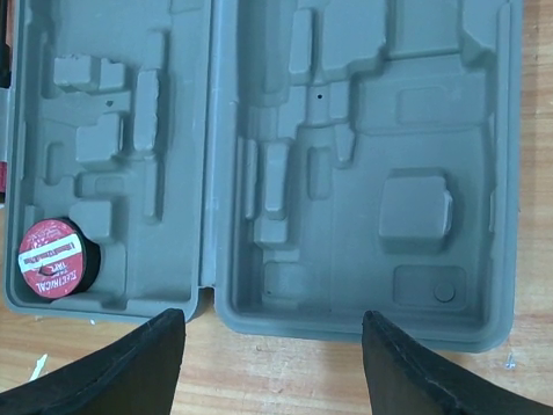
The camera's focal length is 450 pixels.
Q: Would the hand remain short of the grey moulded plastic case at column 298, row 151 following a 0.21 metres forward move along its axis?
a. Yes
b. No
A: b
Q: What's the sideways correction so the jaws line up with the grey moulded plastic case? Use metres. A rough figure will do.
A: 0.01 metres to the right.
